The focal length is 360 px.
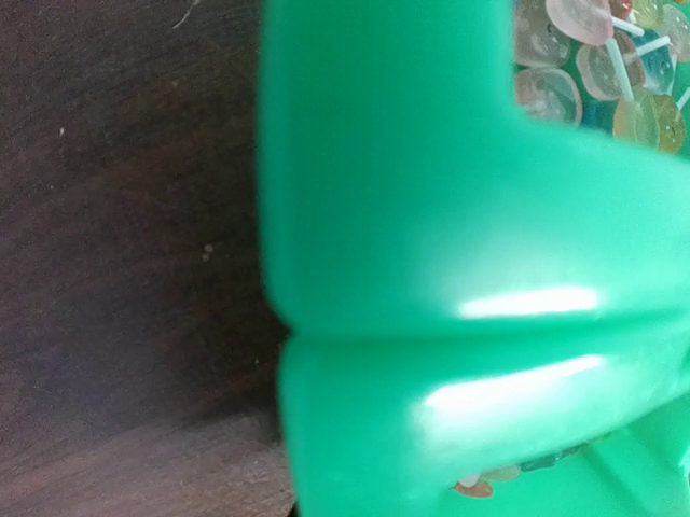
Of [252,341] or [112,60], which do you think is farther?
[252,341]

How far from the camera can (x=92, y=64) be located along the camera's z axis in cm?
6.2

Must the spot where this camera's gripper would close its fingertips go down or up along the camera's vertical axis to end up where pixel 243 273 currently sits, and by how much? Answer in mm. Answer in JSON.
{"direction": "up", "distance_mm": 52}

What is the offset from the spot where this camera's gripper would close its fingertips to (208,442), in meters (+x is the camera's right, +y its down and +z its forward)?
(-0.048, 0.003, 0.009)

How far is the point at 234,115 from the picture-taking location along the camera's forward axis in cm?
7.8

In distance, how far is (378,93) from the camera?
4.3 centimetres

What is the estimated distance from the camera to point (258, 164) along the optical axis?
3.29 inches

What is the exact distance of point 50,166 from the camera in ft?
0.215

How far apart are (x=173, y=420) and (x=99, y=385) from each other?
25 mm

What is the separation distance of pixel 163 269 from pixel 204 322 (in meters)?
0.018

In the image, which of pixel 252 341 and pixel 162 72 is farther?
pixel 252 341

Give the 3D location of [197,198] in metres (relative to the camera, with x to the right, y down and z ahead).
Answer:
(-0.038, -0.017, 0.081)

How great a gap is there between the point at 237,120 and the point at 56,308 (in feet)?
0.231

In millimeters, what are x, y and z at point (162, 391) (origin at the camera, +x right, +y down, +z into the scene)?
(-56, 36, 92)

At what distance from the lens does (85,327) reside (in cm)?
8.0

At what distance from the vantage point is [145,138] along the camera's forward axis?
73 millimetres

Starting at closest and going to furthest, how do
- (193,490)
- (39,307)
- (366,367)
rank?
1. (366,367)
2. (39,307)
3. (193,490)

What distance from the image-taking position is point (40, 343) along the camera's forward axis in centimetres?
7.6

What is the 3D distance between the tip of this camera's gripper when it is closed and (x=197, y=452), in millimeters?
54

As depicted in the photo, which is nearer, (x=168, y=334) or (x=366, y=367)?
(x=366, y=367)

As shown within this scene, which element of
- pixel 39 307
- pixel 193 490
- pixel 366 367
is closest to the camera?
pixel 366 367

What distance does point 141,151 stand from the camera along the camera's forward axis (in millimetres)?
73

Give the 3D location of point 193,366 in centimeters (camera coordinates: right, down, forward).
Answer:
(-4.5, 2.7, 9.3)

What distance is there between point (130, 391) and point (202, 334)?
31mm

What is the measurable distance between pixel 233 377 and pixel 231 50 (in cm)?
8.7
